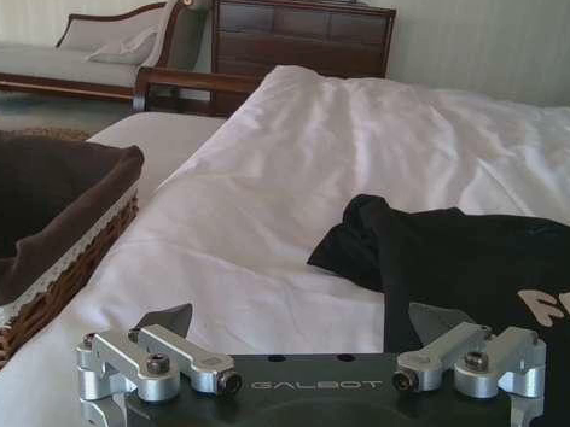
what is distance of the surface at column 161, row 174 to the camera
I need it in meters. 1.107 meters
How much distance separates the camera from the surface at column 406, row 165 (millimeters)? 765 millimeters
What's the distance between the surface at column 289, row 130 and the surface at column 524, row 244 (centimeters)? 46.3 centimeters
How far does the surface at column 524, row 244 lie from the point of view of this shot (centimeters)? 51.7 centimeters
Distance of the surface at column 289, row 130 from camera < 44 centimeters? No
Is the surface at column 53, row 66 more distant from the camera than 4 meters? No
